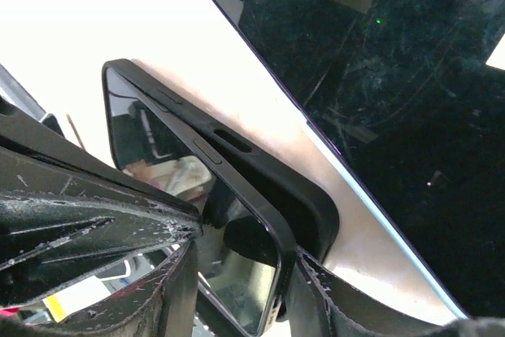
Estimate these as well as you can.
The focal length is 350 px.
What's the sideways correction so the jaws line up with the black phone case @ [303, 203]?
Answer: 22 millimeters right or so.
